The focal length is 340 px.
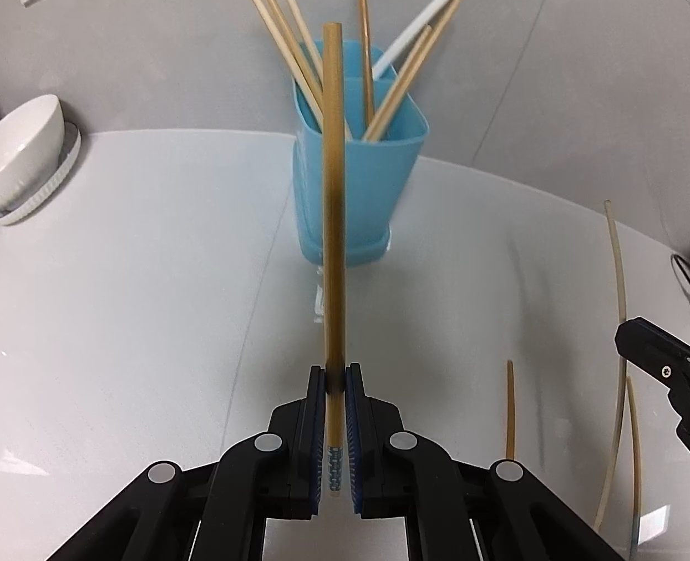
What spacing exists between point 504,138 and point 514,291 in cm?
17.7

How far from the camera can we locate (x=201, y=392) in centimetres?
24.8

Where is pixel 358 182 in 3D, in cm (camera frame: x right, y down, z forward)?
(0.9, -6.7, 23.1)

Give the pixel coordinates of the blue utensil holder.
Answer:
[355,176]

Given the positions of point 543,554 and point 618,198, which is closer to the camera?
point 543,554

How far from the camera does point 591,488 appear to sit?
9.70 inches

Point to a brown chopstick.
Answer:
(334, 198)

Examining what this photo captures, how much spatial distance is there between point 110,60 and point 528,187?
1.815 ft

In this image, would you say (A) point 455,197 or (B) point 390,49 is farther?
(A) point 455,197

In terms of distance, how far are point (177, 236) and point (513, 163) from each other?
1.297 feet

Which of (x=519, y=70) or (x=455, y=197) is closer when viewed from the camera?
(x=519, y=70)

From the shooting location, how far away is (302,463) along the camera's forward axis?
2.76 inches

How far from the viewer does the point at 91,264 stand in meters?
0.28

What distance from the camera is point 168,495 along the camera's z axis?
0.173ft

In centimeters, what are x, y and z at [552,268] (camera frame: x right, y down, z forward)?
(25.8, -1.9, 37.3)

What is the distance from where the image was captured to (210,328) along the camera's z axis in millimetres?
276

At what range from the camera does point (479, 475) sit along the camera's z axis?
0.07m

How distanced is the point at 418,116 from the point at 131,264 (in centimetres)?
28.9

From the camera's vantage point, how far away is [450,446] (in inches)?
10.09
